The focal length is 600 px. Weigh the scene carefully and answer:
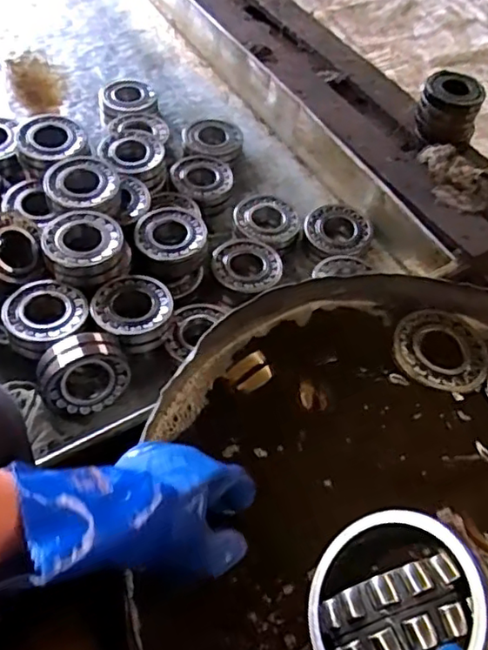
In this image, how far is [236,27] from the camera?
123.3cm

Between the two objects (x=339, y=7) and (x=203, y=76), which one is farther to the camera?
(x=339, y=7)

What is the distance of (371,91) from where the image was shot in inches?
47.62

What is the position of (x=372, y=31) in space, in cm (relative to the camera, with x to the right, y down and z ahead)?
(31.0, -70.8, 143.9)

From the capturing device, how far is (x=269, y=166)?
1032mm

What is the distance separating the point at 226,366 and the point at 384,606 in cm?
32.5

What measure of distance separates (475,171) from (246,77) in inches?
17.07

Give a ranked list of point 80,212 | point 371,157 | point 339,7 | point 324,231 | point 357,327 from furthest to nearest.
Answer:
point 339,7, point 371,157, point 324,231, point 80,212, point 357,327

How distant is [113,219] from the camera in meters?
0.809

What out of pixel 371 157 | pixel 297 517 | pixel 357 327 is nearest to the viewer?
pixel 297 517

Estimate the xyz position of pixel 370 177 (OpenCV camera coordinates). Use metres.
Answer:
(0.195, -0.228, 0.928)

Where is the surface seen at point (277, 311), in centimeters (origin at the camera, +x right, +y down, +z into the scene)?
(3.7, -1.5, 65.2)

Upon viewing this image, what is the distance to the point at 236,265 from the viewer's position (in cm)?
88.1

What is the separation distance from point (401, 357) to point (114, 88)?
70.6 cm

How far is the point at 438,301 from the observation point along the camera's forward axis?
0.687 m

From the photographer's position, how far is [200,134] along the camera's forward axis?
1.003 meters

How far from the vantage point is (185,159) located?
3.204 ft

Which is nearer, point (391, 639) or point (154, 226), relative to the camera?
point (391, 639)

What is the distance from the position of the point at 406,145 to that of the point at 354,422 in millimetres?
728

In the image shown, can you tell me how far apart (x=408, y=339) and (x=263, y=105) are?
57.7 centimetres

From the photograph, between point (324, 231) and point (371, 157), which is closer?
point (324, 231)

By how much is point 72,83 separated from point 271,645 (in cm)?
98.0

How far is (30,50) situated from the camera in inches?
44.38
